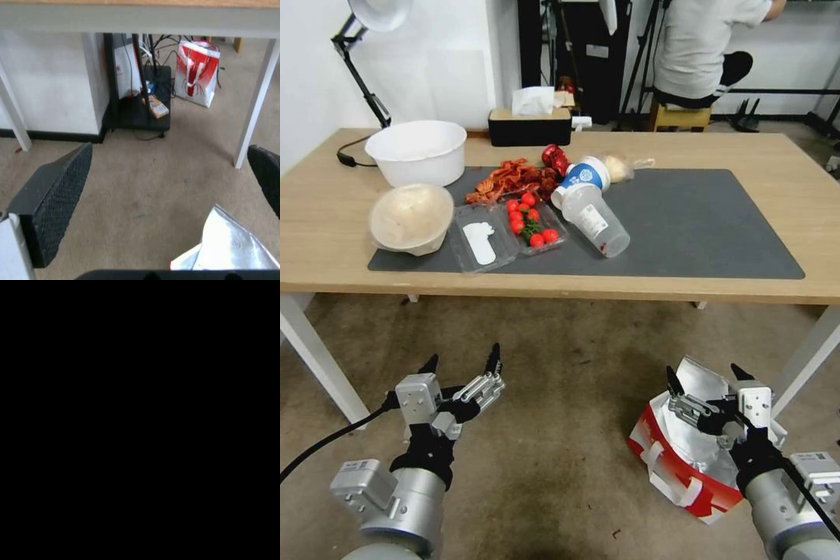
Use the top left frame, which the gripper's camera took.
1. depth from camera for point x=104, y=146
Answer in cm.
116.0 cm
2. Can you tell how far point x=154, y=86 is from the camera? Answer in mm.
1408 mm
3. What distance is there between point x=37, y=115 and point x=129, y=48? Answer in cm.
60.9 cm
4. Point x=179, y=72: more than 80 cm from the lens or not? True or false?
true
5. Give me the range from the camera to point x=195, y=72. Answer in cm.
128.3 cm
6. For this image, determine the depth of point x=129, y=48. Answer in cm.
112.5 cm
